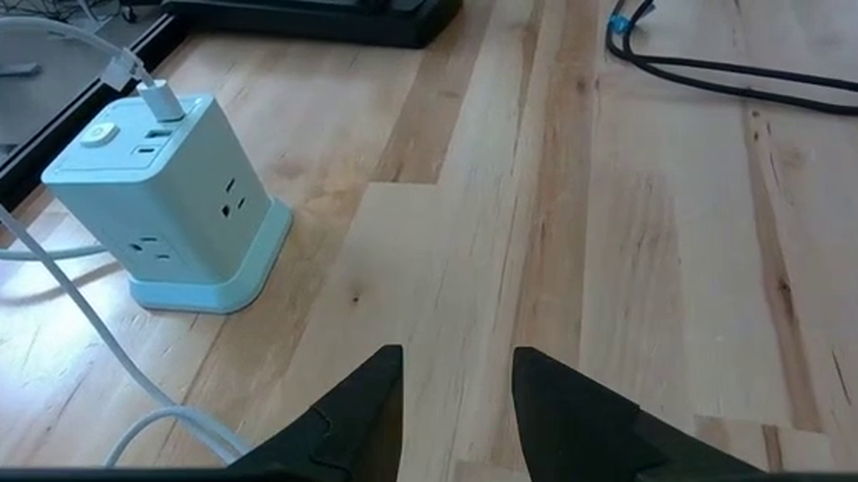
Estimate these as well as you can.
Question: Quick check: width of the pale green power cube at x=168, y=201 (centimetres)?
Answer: 8 cm

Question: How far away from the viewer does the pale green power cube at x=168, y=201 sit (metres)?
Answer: 0.22 m

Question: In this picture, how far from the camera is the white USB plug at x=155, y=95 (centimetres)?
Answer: 22 cm

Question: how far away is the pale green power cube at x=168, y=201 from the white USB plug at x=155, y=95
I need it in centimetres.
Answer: 5 cm

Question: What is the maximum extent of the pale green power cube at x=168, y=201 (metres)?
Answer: 0.12 m

